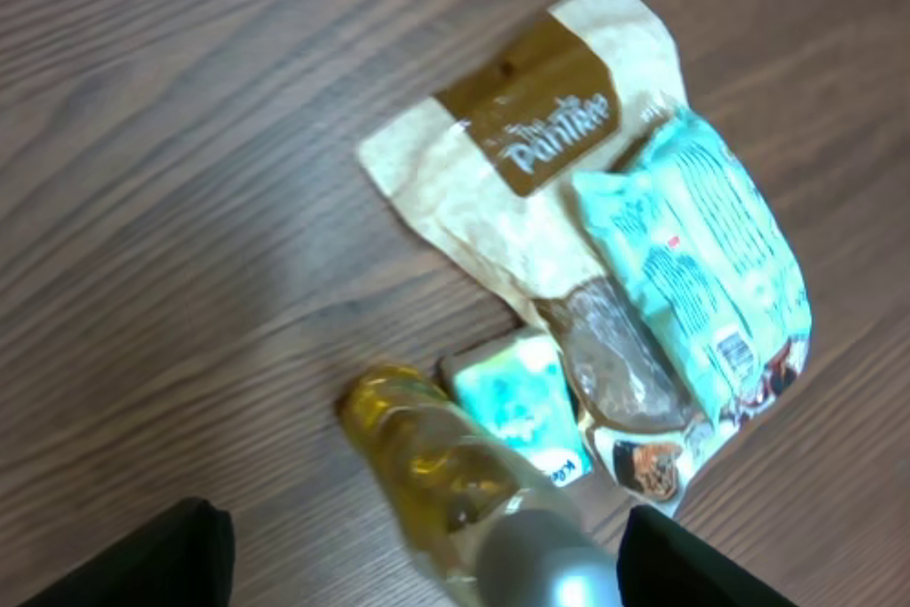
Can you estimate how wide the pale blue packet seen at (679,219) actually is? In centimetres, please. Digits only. 7.0
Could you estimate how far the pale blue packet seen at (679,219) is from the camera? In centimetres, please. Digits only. 25.1
